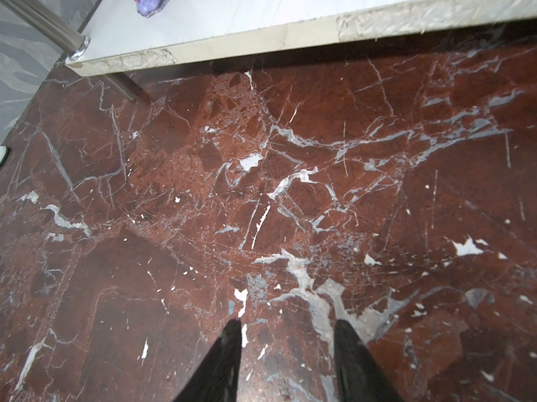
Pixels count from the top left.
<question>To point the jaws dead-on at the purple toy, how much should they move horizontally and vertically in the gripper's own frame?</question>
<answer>Left by 12.3 centimeters / up by 14.0 centimeters</answer>
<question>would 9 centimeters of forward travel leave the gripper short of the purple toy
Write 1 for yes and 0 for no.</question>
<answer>1</answer>
